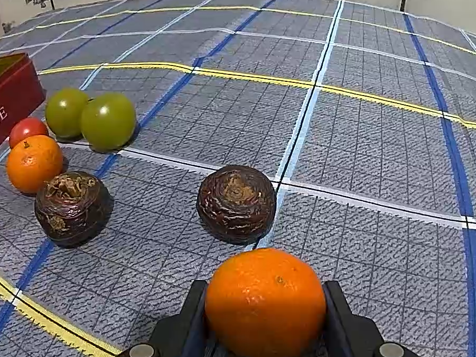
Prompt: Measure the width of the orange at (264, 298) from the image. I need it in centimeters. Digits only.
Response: 3.9

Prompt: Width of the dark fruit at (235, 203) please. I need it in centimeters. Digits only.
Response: 3.3

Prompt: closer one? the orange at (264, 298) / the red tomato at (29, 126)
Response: orange

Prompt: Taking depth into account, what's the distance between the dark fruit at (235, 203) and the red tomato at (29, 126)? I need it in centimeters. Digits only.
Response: 15.9

